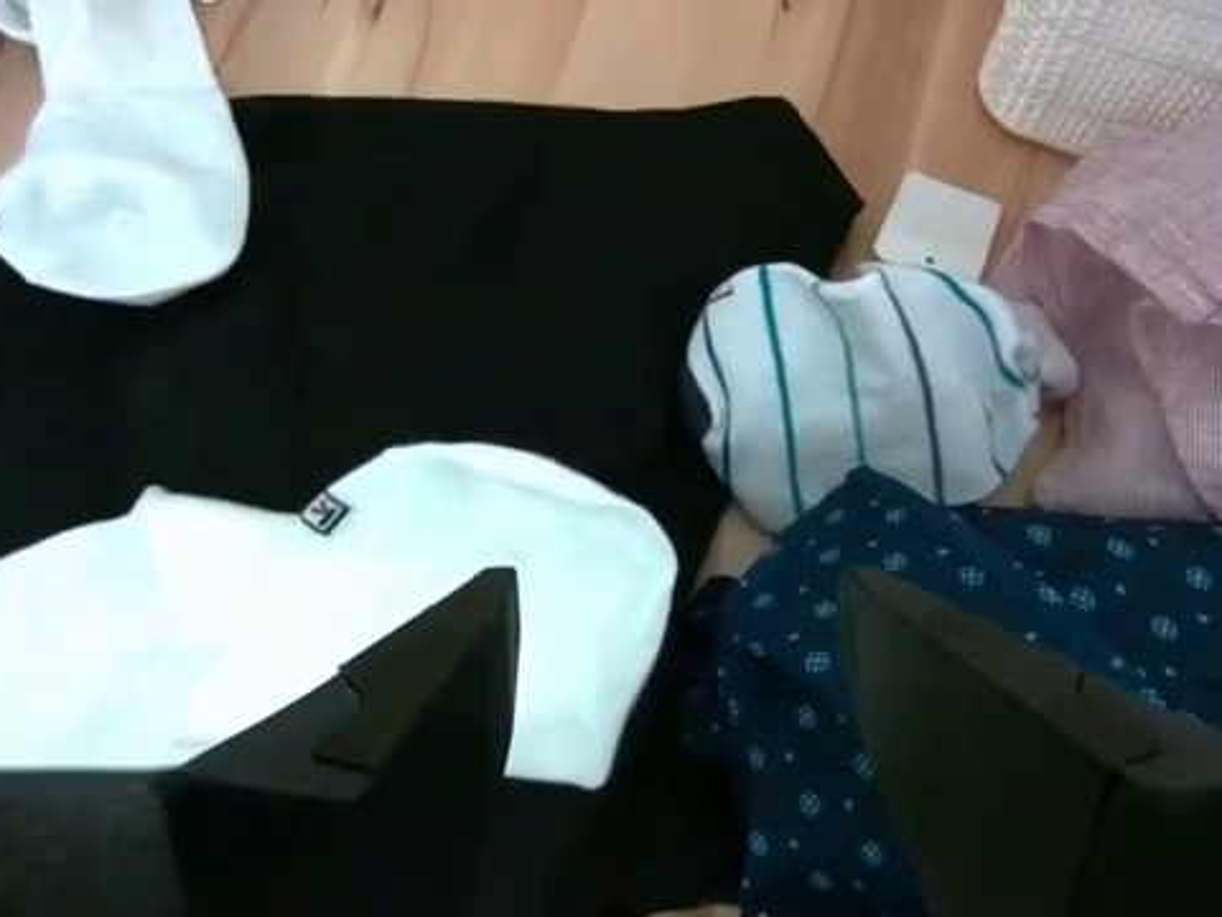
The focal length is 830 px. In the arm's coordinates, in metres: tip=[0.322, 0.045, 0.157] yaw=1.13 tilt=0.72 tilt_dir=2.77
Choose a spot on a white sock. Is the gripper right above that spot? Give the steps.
White sock: pixel (113, 215)
Going straight down, the gripper lands at: (673, 694)
Error right in the image ~ -0.168 m
Error up in the image ~ 0.144 m
Image right, in the arm's axes = (cos(yaw), sin(yaw)) = (cos(1.13), sin(1.13)) = (0.427, 0.904)
Image up, in the arm's axes = (-sin(yaw), cos(yaw)) = (-0.904, 0.427)
Move = error right * image right + error up * image up = -0.168 * (0.427, 0.904) + 0.144 * (-0.904, 0.427) = (-0.202, -0.090) m
Target = tip + move = (0.322, 0.045) + (-0.202, -0.090) = (0.120, -0.045) m
Distance to move = sqrt((-0.202)**2 + (-0.090)**2) = 0.221 m
Lined up (within 0.02 m)? 0.221 >= 0.02, so no
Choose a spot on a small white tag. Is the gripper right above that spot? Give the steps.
Small white tag: pixel (938, 230)
Going straight down, the gripper lands at: (673, 694)
Error right in the image ~ 0.094 m
Error up in the image ~ 0.152 m
Image right, in the arm's axes = (cos(yaw), sin(yaw)) = (cos(1.13), sin(1.13)) = (0.427, 0.904)
Image up, in the arm's axes = (-sin(yaw), cos(yaw)) = (-0.904, 0.427)
Move = error right * image right + error up * image up = 0.094 * (0.427, 0.904) + 0.152 * (-0.904, 0.427) = (-0.097, 0.150) m
Target = tip + move = (0.322, 0.045) + (-0.097, 0.150) = (0.225, 0.195) m
Distance to move = sqrt((-0.097)**2 + 0.150**2) = 0.179 m
Lined up (within 0.02 m)? 0.179 >= 0.02, so no
